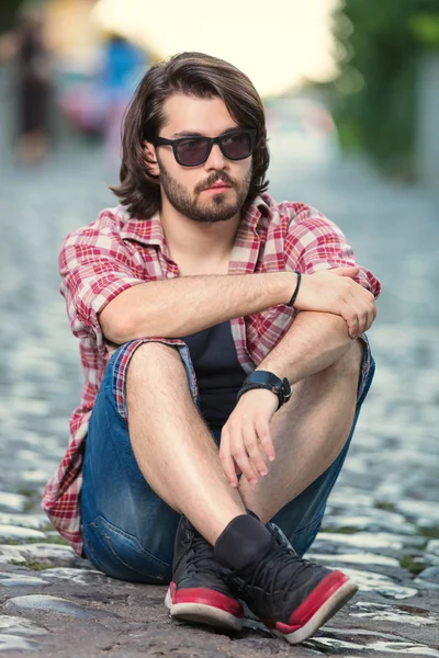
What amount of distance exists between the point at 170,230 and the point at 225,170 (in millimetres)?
285

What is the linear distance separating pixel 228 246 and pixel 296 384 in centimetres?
68

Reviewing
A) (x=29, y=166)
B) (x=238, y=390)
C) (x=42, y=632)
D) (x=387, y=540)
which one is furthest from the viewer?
(x=29, y=166)

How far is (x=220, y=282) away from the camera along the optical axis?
3779 millimetres

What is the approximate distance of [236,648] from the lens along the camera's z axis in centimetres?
316

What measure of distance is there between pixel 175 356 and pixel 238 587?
1.99ft

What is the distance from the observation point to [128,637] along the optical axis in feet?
10.5

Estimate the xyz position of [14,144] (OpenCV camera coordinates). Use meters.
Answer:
(-3.99, -3.60, 27.69)

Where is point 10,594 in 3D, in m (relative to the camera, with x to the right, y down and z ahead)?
(-0.53, 0.67, 3.58)

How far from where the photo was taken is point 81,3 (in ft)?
177

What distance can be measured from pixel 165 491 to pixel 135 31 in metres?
41.5

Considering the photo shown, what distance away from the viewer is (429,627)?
3.55 metres

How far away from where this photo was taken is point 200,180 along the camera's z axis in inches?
160

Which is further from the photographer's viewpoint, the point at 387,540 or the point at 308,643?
the point at 387,540

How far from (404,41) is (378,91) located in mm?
1567

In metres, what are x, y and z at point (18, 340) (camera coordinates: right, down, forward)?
(-1.18, 0.07, 8.36)

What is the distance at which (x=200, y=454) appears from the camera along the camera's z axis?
3.38m

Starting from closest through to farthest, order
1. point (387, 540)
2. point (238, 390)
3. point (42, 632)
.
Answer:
1. point (42, 632)
2. point (238, 390)
3. point (387, 540)

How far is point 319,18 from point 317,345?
2562cm

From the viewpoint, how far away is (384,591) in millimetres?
3998

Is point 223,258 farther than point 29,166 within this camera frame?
No

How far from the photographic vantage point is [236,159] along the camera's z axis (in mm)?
4043

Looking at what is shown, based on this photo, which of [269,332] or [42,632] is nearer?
[42,632]
